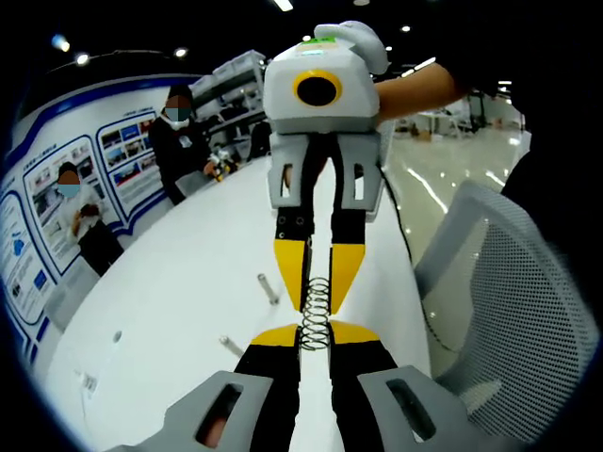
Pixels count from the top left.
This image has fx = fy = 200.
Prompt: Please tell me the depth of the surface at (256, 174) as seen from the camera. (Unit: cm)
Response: 110cm

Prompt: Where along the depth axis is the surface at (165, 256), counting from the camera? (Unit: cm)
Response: 53cm

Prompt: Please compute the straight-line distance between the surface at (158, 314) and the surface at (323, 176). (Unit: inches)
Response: 28in

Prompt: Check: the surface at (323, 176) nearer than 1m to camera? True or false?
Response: true

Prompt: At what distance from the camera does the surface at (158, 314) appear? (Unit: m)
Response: 0.31m

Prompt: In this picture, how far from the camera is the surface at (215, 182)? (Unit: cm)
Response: 131cm

